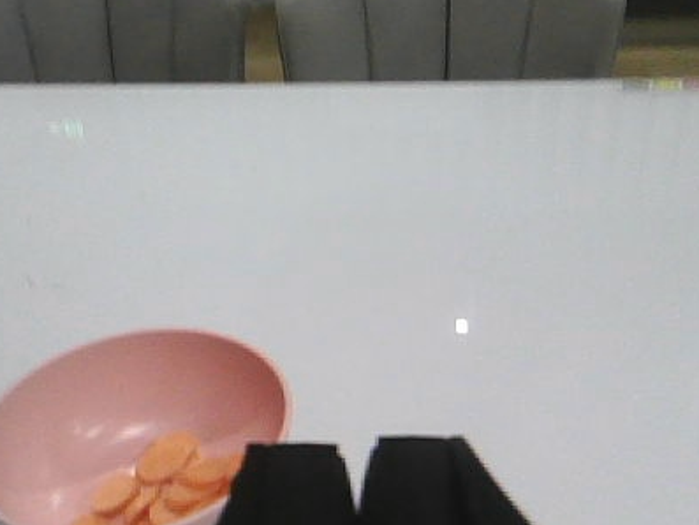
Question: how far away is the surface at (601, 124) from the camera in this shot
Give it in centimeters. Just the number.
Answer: 76.5

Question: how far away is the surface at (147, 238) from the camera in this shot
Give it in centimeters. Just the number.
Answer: 62.5

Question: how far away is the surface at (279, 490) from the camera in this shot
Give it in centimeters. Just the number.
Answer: 9.8

